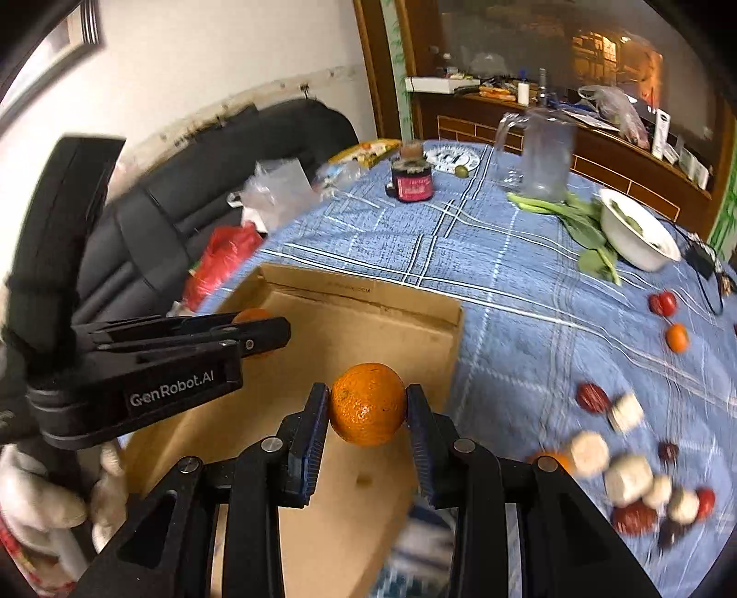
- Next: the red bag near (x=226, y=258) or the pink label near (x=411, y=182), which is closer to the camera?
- The pink label
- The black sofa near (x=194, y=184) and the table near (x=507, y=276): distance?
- About 1.010 m
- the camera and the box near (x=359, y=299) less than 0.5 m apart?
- Yes
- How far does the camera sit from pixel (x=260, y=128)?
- About 0.870 m
